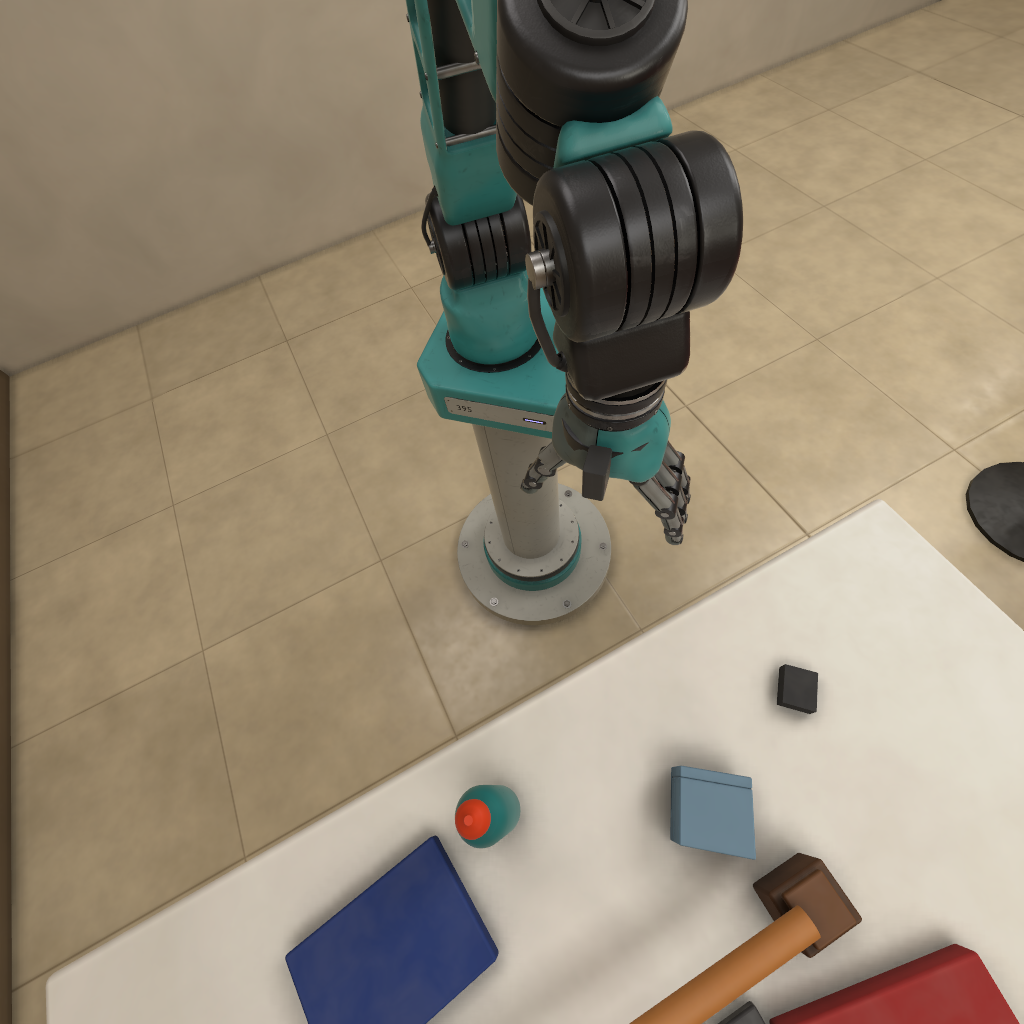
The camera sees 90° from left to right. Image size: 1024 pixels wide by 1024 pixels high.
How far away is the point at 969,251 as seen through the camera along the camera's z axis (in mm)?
2048

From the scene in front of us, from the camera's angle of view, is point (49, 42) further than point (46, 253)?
No

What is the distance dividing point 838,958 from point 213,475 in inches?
82.20

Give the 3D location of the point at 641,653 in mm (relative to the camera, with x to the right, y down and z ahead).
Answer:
(183, 200, 714)

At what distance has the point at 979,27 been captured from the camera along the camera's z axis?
2.879m

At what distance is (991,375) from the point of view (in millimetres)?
1754

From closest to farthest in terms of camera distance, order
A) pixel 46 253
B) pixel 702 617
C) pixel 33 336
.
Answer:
1. pixel 702 617
2. pixel 46 253
3. pixel 33 336

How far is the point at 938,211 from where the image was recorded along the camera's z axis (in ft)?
7.152

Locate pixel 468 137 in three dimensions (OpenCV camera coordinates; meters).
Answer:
(-0.042, -0.362, 0.488)

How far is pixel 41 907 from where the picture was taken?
1.282 metres

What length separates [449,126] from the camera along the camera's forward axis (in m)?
0.484

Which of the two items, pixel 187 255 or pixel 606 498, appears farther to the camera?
pixel 187 255

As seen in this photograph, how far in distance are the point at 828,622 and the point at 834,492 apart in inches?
42.93

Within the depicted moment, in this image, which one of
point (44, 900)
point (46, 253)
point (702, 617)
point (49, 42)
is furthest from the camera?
point (46, 253)

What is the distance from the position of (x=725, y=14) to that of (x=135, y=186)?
2.884 metres

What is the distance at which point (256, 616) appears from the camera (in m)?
1.602

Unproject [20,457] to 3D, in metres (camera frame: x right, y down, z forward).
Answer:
(-1.982, -0.220, 2.035)

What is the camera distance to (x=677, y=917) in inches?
22.53

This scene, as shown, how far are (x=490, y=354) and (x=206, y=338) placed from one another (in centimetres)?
209.5

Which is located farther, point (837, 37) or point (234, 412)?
point (837, 37)

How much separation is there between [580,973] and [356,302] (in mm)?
2389

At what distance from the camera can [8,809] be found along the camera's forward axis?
1.392m

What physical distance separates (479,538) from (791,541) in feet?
3.147
